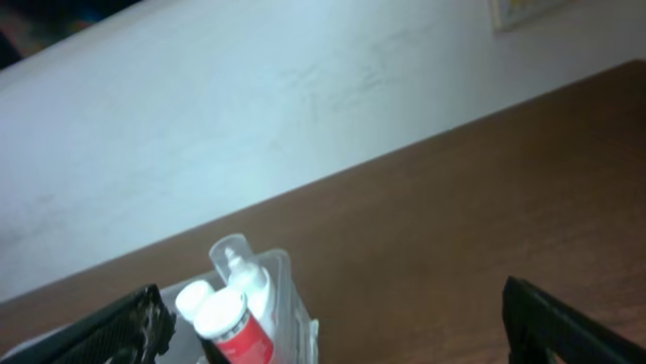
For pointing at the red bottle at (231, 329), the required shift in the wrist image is down.
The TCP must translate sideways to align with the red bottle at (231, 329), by 5 cm left.
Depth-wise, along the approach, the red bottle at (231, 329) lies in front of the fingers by 7 cm.
